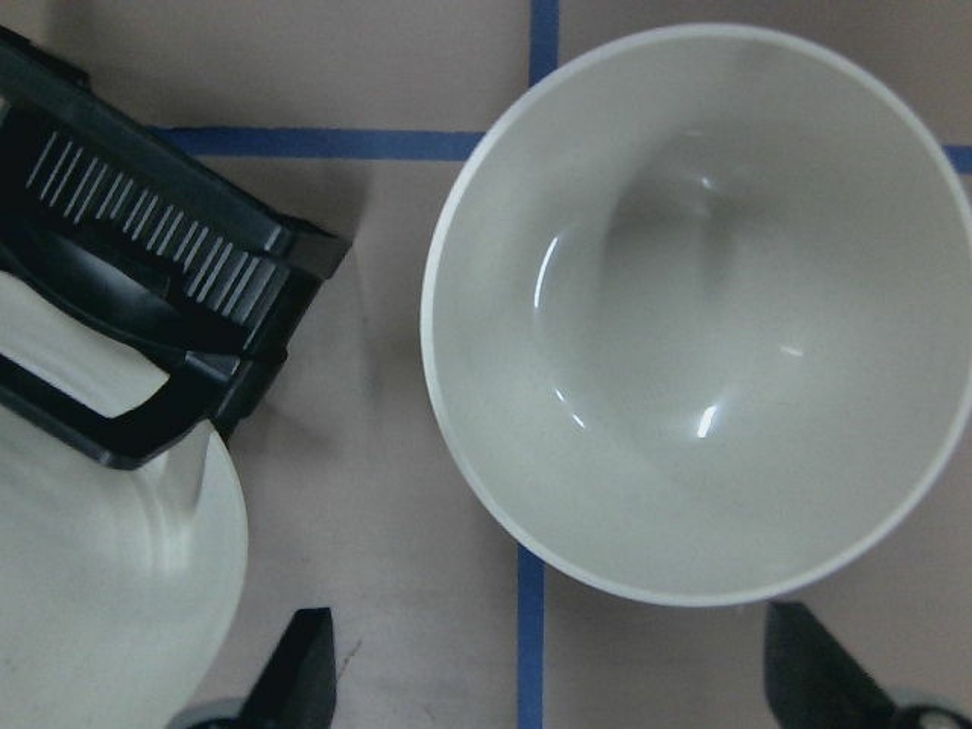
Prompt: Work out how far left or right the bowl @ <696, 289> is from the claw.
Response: right: 0.060 metres

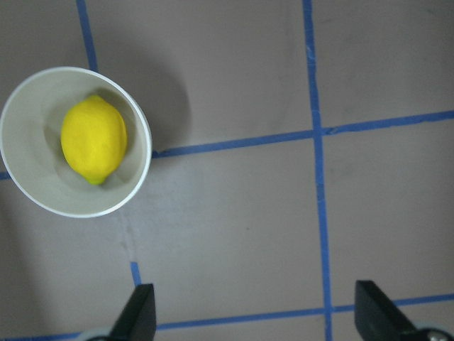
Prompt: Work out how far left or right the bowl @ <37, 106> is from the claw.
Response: left: 0.210 metres

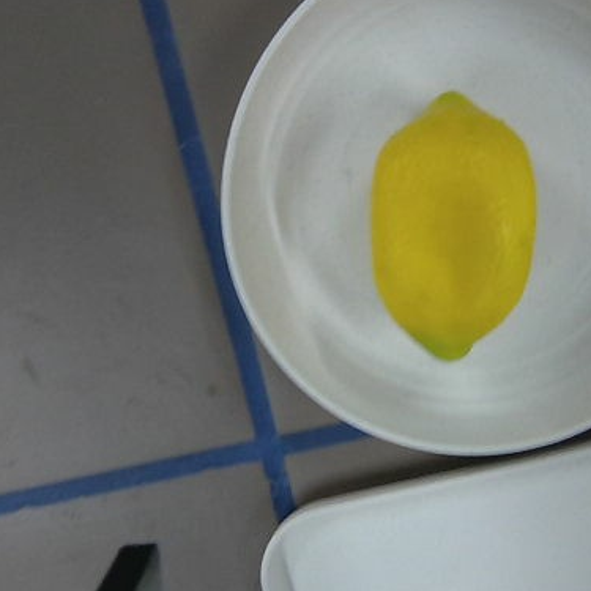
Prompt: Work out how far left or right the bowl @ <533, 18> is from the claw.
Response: right: 0.067 metres

